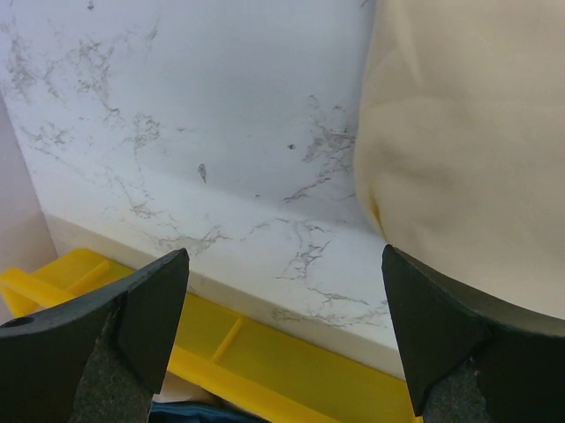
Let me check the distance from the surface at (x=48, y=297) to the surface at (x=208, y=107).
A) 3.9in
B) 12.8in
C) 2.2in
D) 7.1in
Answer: D) 7.1in
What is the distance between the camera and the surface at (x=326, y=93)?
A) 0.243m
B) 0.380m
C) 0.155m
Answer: C) 0.155m
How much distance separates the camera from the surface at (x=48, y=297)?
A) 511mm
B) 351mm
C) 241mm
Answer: C) 241mm
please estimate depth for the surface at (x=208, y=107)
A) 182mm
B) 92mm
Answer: A) 182mm
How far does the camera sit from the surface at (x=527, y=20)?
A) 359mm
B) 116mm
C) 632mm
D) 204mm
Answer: B) 116mm
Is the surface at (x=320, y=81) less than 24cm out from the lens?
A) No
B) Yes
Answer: B) Yes
